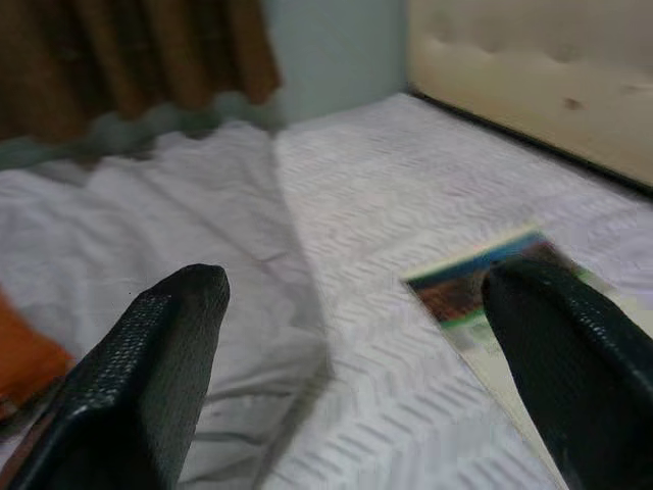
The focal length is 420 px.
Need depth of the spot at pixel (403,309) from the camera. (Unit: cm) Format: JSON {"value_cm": 47.1}
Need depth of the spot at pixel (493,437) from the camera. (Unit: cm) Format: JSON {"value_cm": 34.7}
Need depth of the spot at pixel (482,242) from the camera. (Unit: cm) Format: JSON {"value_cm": 54.7}
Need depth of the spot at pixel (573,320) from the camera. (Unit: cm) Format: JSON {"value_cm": 6.9}
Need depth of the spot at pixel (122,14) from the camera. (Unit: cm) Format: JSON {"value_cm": 79.6}
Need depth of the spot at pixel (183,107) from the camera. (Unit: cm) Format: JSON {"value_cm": 85.8}
